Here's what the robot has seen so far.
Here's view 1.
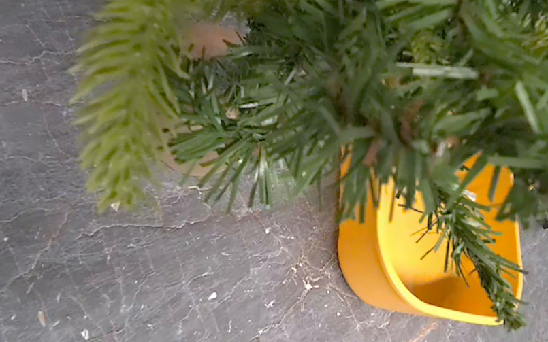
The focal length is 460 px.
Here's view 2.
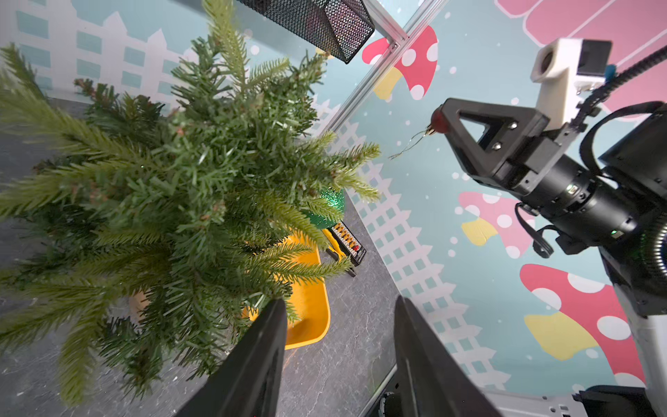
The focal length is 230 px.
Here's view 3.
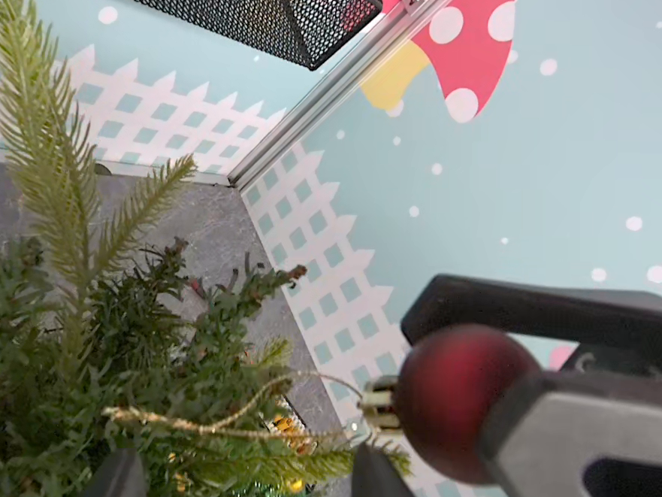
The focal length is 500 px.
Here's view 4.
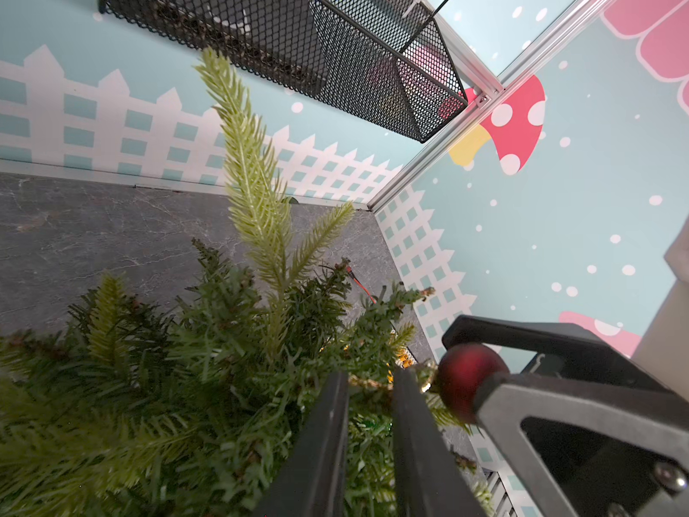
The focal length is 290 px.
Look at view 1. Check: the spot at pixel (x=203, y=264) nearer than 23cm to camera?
No.
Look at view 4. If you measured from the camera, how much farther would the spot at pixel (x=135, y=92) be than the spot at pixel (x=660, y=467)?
Looks like 30.3cm.
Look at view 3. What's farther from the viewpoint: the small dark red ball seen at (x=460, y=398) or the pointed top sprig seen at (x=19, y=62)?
The pointed top sprig, by depth.
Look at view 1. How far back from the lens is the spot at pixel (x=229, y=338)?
Its depth is about 28.9cm.
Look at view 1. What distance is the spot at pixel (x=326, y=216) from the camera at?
Somewhere near 36.0cm.
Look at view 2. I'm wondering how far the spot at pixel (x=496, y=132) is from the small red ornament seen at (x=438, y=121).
That's roughly 5.8cm.
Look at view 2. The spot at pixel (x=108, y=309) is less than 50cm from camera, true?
Yes.
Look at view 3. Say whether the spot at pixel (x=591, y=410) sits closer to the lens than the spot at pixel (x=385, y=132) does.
Yes.
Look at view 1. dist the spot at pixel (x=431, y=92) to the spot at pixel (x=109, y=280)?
Somewhere around 22.5cm.
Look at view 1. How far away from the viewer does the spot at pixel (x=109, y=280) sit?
Roughly 26.8cm from the viewpoint.
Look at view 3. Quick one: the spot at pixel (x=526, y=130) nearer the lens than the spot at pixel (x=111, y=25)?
No.
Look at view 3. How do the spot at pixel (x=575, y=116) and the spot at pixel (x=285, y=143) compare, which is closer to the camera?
The spot at pixel (x=575, y=116) is closer to the camera.
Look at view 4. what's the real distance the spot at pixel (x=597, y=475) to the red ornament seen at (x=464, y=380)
Somewhere around 5.4cm.
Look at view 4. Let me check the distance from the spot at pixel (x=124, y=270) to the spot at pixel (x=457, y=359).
Best guess: 47.3cm.
